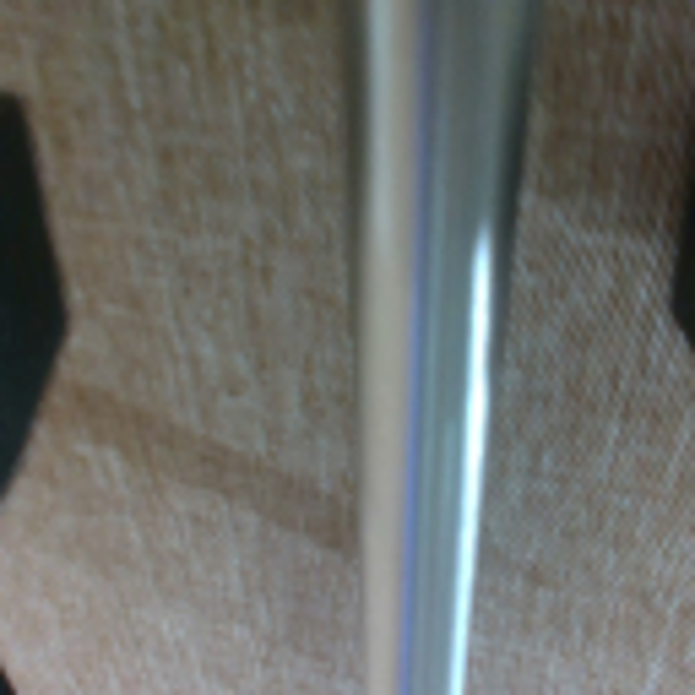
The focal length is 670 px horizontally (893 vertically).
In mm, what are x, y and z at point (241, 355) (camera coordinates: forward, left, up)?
(94, 15, -1)

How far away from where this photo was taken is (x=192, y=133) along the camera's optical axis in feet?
0.25

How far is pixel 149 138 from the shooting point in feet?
0.26

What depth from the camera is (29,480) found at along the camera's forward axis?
0.381ft

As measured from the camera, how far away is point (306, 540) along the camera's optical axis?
0.11 meters

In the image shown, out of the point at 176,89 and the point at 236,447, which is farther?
the point at 236,447

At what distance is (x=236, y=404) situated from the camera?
0.324 ft

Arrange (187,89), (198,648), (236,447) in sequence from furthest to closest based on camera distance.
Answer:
(198,648) → (236,447) → (187,89)

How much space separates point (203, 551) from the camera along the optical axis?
11.9 cm

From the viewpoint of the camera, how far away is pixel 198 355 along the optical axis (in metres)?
0.10

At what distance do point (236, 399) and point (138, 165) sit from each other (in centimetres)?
2.9

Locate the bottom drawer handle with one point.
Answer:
[431, 355]

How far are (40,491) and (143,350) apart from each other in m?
0.04

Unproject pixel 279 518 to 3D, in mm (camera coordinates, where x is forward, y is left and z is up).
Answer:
(111, 11, -21)

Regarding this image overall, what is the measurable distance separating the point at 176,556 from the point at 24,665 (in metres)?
0.06

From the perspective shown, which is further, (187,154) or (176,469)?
(176,469)

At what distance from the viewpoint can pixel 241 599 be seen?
0.12 m

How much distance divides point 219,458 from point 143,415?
0.01 meters
